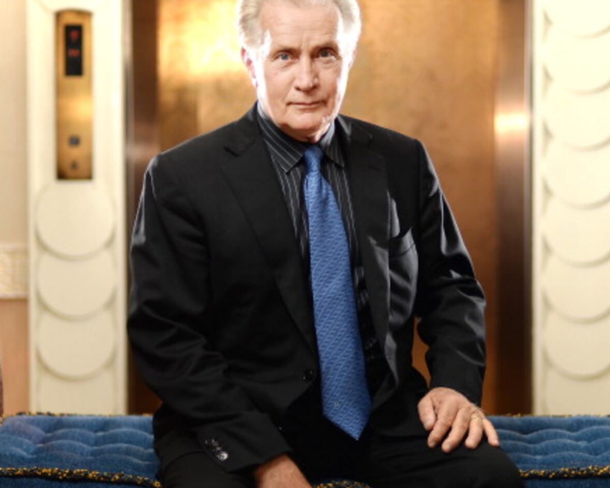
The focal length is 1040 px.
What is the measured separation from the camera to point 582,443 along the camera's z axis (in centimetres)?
253

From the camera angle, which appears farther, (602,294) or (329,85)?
(602,294)

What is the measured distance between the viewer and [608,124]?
412 cm

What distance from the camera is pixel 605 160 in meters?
4.13

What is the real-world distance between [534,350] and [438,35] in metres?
1.40

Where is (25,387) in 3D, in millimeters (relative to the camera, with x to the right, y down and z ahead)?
(-1158, 594, 4318)

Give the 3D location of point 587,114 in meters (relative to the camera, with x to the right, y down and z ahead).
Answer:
(1.13, -0.51, 4.12)

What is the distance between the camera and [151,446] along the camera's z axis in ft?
8.42

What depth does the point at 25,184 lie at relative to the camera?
4.31 m

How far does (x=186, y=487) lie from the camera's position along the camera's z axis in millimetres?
2018

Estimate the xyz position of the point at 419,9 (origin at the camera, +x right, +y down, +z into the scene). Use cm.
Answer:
(49, -100, 444)

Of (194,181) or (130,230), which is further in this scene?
(130,230)

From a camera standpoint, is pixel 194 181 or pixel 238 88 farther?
pixel 238 88

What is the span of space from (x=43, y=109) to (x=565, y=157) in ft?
6.85

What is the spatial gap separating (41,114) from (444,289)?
88.8 inches

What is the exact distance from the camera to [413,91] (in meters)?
4.45

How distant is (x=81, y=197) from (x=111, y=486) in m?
2.12

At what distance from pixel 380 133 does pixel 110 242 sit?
1.93 metres

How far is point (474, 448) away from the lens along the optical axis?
2.17m

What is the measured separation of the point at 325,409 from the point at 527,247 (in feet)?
7.19

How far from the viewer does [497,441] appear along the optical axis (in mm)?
2208
